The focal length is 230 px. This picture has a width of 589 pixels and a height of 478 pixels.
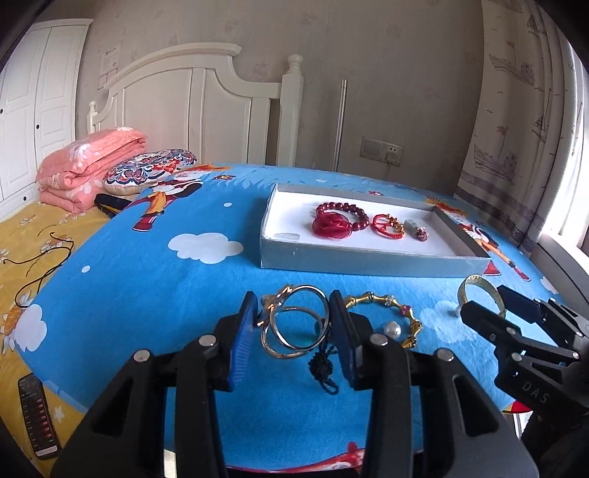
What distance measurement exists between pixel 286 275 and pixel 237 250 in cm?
6.4

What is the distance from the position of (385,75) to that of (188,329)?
99.6 centimetres

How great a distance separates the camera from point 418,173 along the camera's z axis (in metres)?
0.827

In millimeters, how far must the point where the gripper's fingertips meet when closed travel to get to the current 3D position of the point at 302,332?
42

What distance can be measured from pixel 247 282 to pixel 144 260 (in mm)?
119

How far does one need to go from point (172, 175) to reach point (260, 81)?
641 mm

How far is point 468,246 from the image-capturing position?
0.264 m

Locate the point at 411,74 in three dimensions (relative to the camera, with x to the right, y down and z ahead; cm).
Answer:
(47.2, -67.7, 63.3)

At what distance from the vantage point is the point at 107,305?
14.5cm

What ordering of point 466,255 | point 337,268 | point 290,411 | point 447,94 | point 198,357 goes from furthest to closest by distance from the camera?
point 447,94 → point 466,255 → point 337,268 → point 290,411 → point 198,357

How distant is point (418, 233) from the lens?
0.294 meters

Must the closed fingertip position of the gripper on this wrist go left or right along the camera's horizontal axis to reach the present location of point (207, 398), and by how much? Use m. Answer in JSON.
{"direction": "left", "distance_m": 0.023}

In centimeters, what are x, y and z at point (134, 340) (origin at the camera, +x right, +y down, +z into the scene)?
(-11.7, 7.3, 12.6)

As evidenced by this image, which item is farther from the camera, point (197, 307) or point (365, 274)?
point (365, 274)

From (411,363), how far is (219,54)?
1.124 metres

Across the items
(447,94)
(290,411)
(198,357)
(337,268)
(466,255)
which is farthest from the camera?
(447,94)

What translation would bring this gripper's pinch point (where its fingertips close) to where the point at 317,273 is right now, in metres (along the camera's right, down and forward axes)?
(0.023, -0.005, 0.089)

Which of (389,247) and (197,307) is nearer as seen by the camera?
(197,307)

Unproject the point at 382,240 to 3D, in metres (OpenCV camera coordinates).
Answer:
(0.116, -0.002, 0.283)

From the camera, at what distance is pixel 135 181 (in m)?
0.566

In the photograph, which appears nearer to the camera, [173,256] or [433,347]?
[433,347]

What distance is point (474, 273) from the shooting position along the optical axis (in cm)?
22.3

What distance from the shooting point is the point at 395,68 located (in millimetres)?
640

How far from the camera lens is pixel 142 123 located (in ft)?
2.999

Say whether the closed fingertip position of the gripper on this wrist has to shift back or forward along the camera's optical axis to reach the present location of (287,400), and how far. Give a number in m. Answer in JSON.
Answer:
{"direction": "back", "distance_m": 0.019}

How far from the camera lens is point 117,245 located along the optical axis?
0.722ft

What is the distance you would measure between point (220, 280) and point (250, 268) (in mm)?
33
